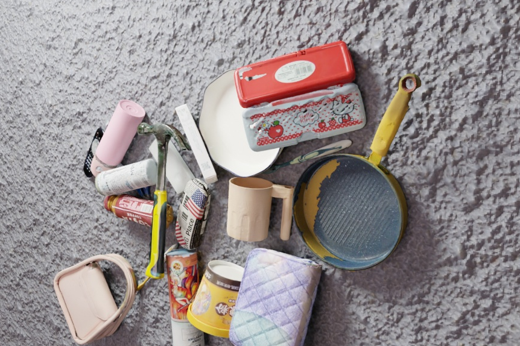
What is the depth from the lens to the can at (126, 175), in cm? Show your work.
Opposite edges: (95, 187), (157, 170)
Actual span across the line of sight ≈ 14.5 cm
Span in the image = √((157 - 95)² + (187 - 170)²) = 64 px
Focal length ≈ 550 px
Distance from the camera = focal length · actual span / span in the image = 550 · 14.5 / 64 = 124.6 cm
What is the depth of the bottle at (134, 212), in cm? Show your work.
Opposite edges: (103, 201), (173, 220)
Actual span across the line of sight ≈ 16.4 cm
Span in the image = √((173 - 103)² + (220 - 201)²) = 73 px
Distance from the camera = focal length · actual span / span in the image = 550 · 16.4 / 73 = 123.6 cm
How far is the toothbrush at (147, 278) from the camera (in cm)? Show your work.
Opposite edges: (177, 244), (138, 291)
Actual span across the line of sight ≈ 14.2 cm
Span in the image = √((177 - 138)² + (291 - 244)²) = 61 px
Distance from the camera = focal length · actual span / span in the image = 550 · 14.2 / 61 = 128.0 cm
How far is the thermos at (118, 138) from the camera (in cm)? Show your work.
Opposite edges: (132, 100), (95, 176)
Actual span across the line of sight ≈ 19.6 cm
Span in the image = √((132 - 95)² + (176 - 100)²) = 85 px
Distance from the camera = focal length · actual span / span in the image = 550 · 19.6 / 85 = 126.8 cm
